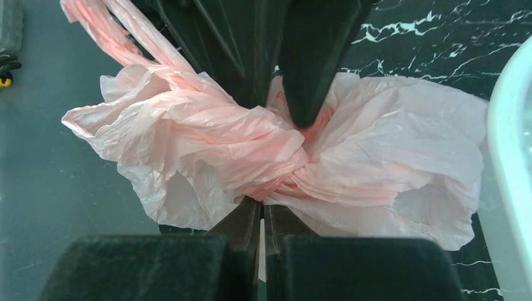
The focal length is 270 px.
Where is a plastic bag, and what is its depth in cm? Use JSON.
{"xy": [379, 179], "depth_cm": 9.3}
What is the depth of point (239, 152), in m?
0.094
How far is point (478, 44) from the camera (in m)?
0.312
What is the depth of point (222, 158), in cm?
9.5
